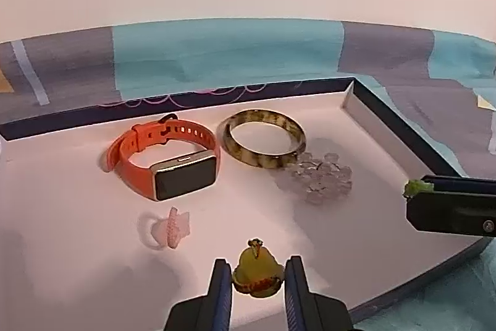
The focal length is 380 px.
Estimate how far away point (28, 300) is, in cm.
16.1
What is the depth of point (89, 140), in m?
0.250
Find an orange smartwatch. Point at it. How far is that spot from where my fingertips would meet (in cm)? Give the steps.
Where the fingertips would meet: pixel (254, 272), depth ≈ 13.1 cm
Orange smartwatch: pixel (164, 179), depth ≈ 21.8 cm
Ahead = object depth - fingertip depth = 21.8 - 13.1 = 8.7 cm
Right of the fingertips ≈ -5.3 cm
Down from the fingertips ≈ -3.1 cm
Distance = sqrt(ahead^2 + right^2 + down^2) = sqrt(8.7^2 + (-5.3)^2 + (-3.1)^2) = 10.6 cm
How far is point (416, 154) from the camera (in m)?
0.279
